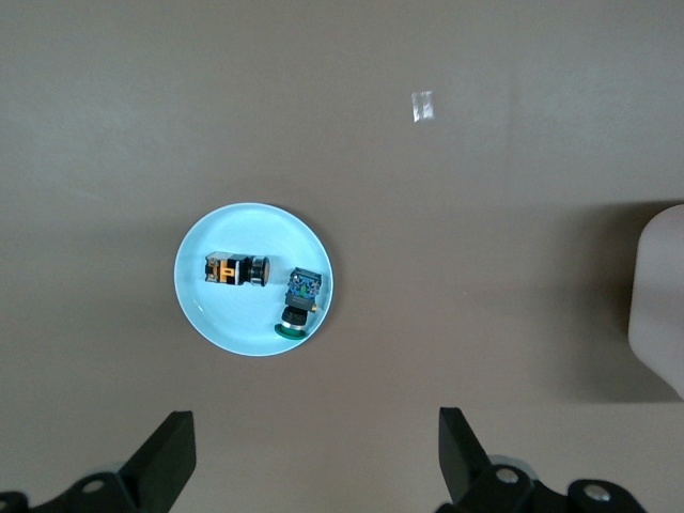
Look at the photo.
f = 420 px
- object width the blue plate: 18.4cm
